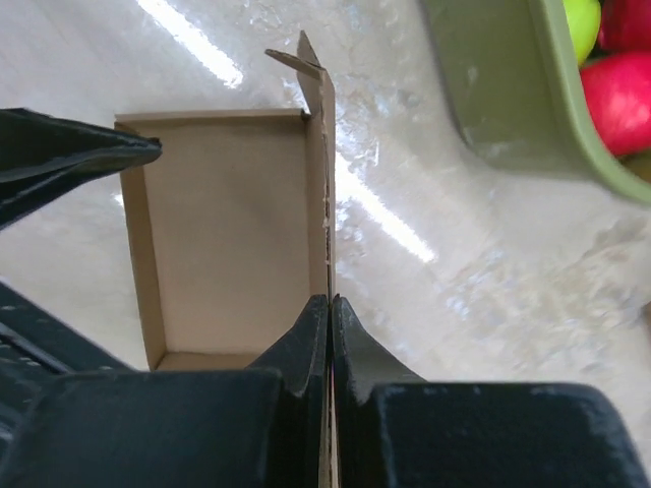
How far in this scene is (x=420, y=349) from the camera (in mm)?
383

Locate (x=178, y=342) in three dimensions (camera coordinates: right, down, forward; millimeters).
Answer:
(-134, 79, 343)

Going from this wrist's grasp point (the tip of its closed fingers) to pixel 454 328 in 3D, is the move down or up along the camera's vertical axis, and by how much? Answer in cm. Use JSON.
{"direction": "down", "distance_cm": 5.8}

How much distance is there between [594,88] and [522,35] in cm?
10.9

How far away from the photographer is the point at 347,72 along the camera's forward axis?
0.33m

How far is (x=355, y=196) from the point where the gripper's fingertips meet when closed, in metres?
0.21

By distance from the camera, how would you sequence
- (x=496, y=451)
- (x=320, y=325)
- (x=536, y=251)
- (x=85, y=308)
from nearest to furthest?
(x=496, y=451)
(x=320, y=325)
(x=85, y=308)
(x=536, y=251)

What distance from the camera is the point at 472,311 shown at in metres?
0.38

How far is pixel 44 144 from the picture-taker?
0.10 metres

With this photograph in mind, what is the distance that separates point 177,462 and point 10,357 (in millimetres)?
396

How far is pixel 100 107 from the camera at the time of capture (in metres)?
0.30

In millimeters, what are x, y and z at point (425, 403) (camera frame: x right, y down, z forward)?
(7, 12, 32)

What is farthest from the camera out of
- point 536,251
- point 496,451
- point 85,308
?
point 536,251

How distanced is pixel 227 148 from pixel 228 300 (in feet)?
0.41

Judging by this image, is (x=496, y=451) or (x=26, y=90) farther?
(x=26, y=90)

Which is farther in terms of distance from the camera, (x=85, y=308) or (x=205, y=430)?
(x=85, y=308)

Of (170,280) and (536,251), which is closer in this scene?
(170,280)

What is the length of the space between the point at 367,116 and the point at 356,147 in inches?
1.08

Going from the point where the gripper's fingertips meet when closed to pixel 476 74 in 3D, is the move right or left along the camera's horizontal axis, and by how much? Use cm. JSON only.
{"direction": "right", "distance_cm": 9.7}

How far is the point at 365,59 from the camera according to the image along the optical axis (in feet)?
1.07

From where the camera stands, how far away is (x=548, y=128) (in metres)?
0.21

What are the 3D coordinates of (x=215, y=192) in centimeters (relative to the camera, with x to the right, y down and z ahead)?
(-9.4, -4.6, 31.8)

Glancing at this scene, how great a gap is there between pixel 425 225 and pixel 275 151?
147 millimetres

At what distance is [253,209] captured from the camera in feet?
1.06

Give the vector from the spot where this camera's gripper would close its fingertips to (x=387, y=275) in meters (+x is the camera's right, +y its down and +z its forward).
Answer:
(0.050, 0.005, 0.214)

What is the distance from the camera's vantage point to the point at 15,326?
1.059 ft

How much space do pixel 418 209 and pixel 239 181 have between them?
0.513ft
